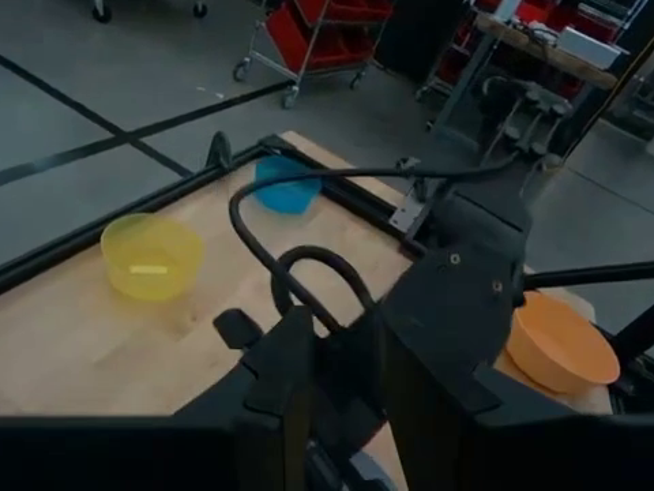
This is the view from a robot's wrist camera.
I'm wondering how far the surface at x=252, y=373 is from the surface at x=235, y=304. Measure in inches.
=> 19.7 in.
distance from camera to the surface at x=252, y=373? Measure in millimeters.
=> 70 mm.
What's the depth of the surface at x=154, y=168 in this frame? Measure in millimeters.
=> 1994 mm.
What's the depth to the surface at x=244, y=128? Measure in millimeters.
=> 2614 mm.
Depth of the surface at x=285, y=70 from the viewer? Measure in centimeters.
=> 311.3 cm.
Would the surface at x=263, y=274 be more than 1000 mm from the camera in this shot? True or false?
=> False.
